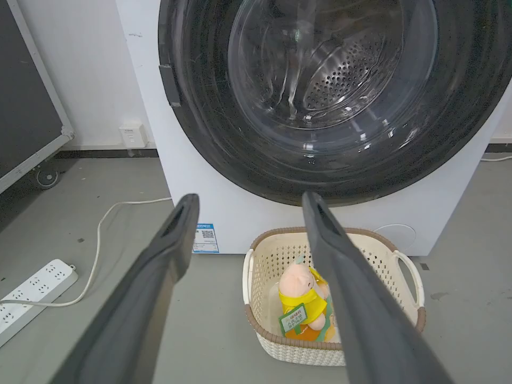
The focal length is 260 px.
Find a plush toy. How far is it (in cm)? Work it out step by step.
Position in the image: (303, 287)
Opposite edges: (279, 280), (326, 306)
Span in the image = sqrt((326 - 279)^2 + (306 - 280)^2) = 54 px
True span: about 9.7 cm
Distance from the camera = focal length * true span / span in the image = 260 * 9.7 / 54 = 46.7 cm
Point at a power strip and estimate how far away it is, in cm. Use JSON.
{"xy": [7, 318], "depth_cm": 57.6}
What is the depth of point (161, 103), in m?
0.44
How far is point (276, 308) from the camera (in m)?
0.56
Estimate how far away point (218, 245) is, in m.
0.66
